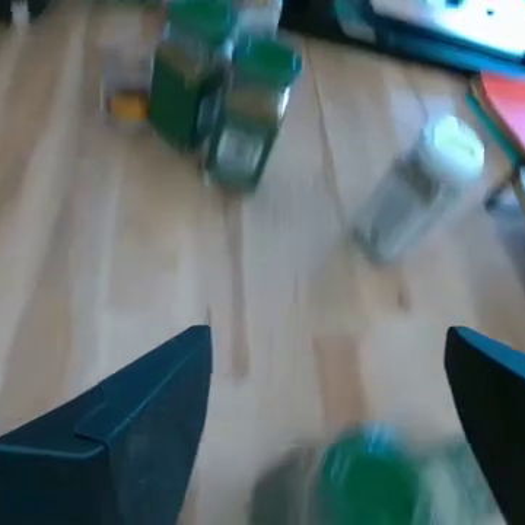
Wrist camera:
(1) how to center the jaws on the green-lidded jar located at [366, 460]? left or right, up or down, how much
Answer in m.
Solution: 0.018 metres right and 0.069 metres down
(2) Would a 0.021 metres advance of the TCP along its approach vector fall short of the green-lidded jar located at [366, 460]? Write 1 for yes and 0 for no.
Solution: 1
